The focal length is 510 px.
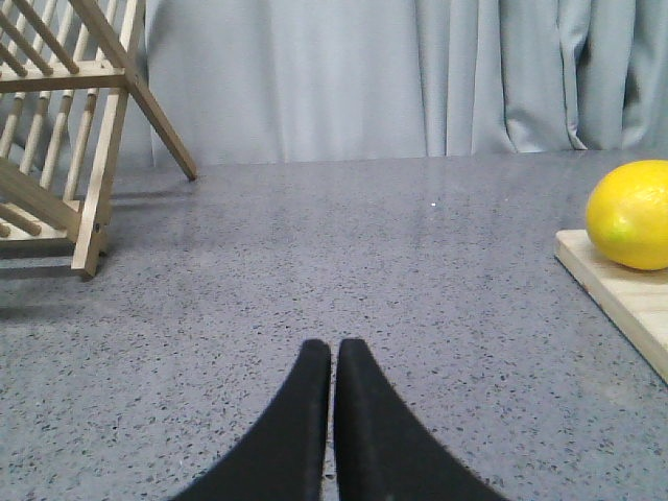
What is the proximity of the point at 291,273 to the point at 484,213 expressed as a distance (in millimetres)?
203

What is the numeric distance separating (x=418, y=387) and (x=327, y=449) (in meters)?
0.06

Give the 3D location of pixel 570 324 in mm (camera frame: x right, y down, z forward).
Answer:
(136, 55, 299)

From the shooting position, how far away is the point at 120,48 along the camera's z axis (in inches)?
17.12

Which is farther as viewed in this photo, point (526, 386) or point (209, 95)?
point (209, 95)

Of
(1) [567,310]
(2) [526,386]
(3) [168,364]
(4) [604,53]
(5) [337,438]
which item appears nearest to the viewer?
(5) [337,438]

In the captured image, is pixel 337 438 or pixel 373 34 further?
pixel 373 34

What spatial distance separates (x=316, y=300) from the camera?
34.2 cm

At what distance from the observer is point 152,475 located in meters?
0.21

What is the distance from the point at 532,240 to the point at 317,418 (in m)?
0.37

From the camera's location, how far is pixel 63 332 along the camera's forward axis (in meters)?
0.32

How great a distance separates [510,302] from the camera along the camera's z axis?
1.068ft

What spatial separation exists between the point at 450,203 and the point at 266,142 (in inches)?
11.62

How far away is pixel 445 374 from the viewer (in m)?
0.26

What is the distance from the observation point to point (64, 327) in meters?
0.33

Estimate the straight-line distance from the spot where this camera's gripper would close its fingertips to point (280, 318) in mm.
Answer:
210

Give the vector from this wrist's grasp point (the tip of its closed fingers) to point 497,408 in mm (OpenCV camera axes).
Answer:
(75, 49, 122)

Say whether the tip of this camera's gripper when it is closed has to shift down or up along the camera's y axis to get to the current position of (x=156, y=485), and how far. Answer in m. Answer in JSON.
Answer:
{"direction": "down", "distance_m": 0.070}

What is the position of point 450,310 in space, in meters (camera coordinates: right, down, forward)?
(0.072, 0.050, 0.320)

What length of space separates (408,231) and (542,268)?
119mm

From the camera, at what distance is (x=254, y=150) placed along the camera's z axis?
0.70 meters

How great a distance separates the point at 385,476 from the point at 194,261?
14.39 inches

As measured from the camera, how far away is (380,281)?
363 mm

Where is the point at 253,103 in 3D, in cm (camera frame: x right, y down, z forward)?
(-10.7, -16.6, 68.0)

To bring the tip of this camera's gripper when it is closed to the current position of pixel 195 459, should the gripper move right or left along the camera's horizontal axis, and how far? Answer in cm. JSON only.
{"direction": "left", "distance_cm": 5.8}

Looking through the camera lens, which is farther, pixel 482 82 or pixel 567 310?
pixel 482 82

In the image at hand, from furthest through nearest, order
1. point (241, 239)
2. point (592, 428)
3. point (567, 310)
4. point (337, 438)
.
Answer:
point (241, 239), point (567, 310), point (592, 428), point (337, 438)
